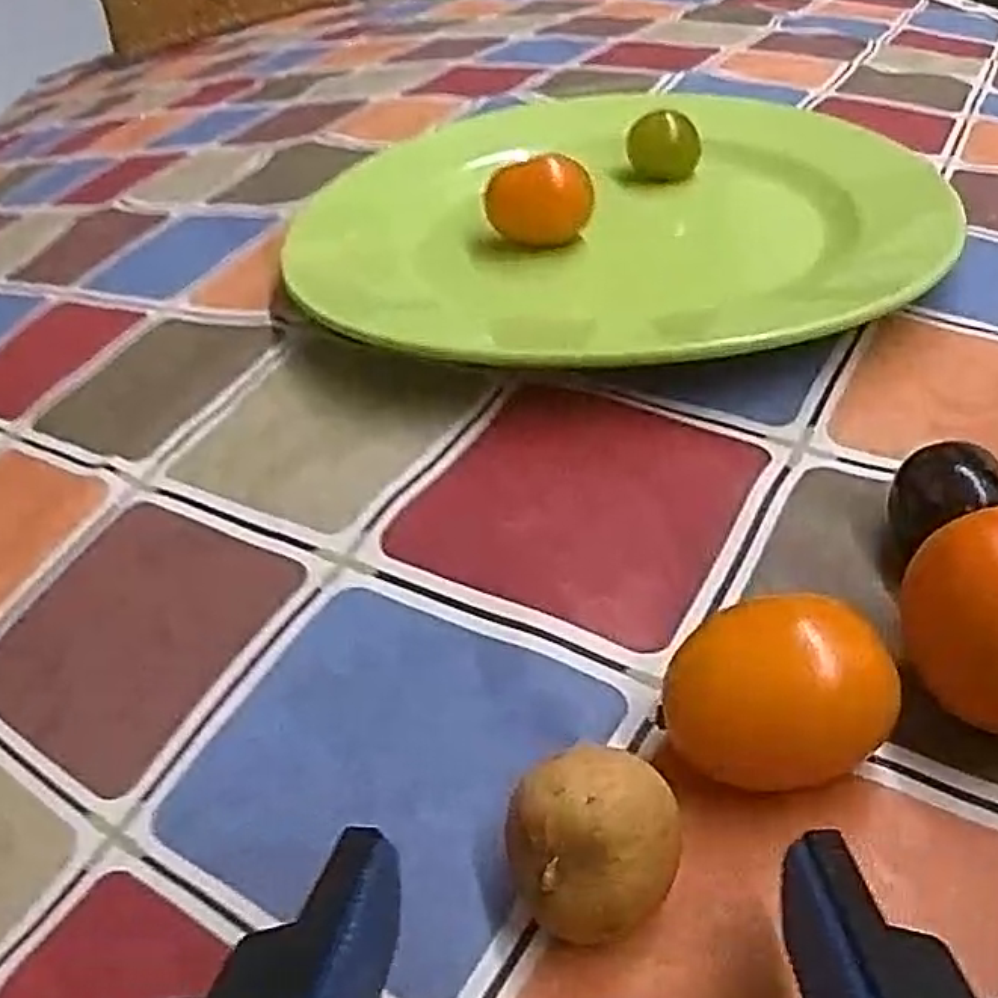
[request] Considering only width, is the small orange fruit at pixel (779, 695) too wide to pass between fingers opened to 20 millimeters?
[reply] Yep.
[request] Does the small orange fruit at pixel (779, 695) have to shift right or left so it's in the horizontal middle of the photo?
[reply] Left.
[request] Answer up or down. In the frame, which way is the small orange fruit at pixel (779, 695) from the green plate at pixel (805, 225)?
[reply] Down.
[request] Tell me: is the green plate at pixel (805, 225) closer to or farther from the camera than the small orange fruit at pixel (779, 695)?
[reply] Farther.
